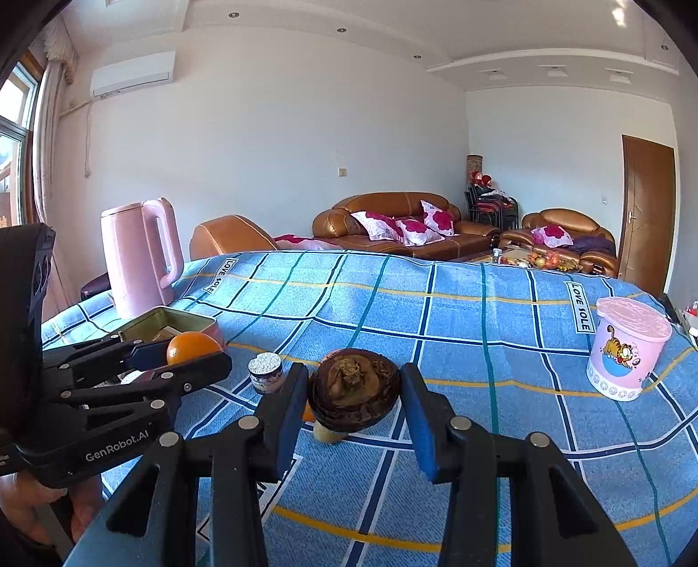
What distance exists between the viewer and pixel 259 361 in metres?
0.244

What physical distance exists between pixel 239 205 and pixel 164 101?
128.1cm

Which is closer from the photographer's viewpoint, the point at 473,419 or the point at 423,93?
the point at 473,419

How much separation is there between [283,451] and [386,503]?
0.115 meters

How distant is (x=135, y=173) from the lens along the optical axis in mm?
1624

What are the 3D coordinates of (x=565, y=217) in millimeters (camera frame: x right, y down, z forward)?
(2756, -895, 2630)

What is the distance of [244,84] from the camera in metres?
1.927

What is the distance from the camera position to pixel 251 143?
215.6 cm

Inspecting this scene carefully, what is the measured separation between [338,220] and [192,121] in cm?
167.0

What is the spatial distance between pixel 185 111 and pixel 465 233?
320.2 cm

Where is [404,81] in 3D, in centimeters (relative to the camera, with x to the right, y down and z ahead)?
(72.3, -270.4, 287.4)

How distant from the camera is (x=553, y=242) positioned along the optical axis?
95.64 inches

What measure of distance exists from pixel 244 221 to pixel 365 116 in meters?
2.233

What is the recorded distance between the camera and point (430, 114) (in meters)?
3.241

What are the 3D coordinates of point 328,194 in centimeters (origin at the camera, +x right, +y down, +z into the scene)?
(-21.0, -92.0, 273.0)

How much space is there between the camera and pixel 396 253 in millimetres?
2165

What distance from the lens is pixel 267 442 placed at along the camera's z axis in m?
0.066

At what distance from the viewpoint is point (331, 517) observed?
121 millimetres

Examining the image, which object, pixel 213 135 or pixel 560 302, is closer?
pixel 560 302

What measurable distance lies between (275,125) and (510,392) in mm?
2719

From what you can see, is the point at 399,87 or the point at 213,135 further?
the point at 399,87

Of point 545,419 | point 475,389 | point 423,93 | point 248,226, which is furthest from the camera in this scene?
point 423,93

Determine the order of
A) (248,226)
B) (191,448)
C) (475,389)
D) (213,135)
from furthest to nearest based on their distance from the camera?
(213,135) > (248,226) > (475,389) > (191,448)
